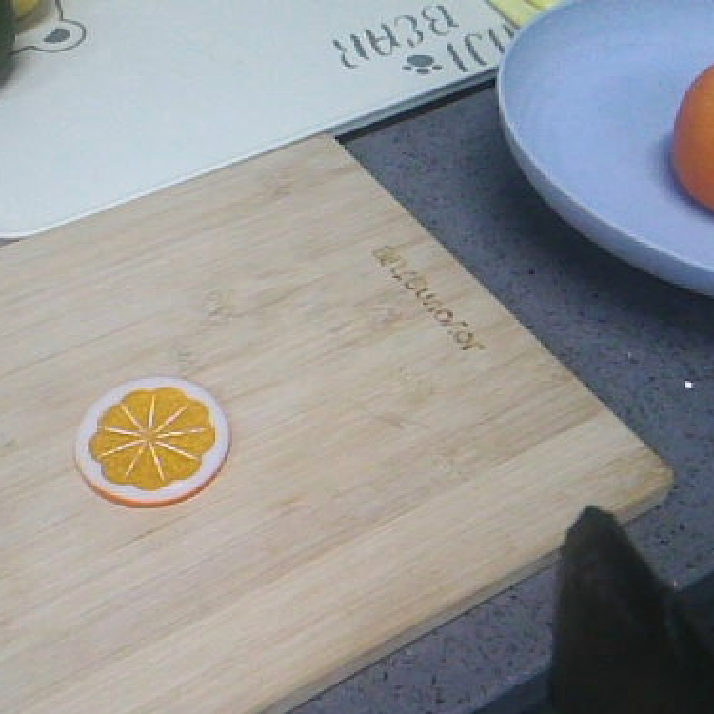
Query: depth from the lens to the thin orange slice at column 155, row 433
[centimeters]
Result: 34.8
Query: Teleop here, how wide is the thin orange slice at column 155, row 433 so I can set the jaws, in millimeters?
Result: 56
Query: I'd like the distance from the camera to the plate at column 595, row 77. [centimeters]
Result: 48.6
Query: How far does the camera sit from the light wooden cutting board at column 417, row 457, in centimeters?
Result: 34.3
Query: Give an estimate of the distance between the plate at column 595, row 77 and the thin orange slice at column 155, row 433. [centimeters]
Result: 31.1
